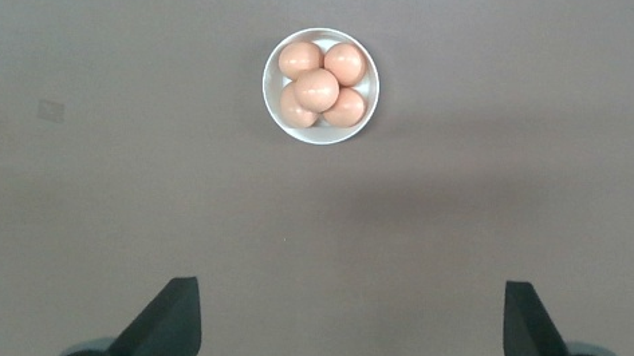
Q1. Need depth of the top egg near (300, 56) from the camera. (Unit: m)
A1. 0.519 metres

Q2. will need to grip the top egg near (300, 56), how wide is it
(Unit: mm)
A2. 43 millimetres

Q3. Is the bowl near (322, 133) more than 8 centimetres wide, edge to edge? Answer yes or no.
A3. Yes

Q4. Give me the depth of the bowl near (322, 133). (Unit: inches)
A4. 21.4 inches

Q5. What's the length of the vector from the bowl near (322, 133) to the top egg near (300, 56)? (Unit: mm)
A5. 83 millimetres

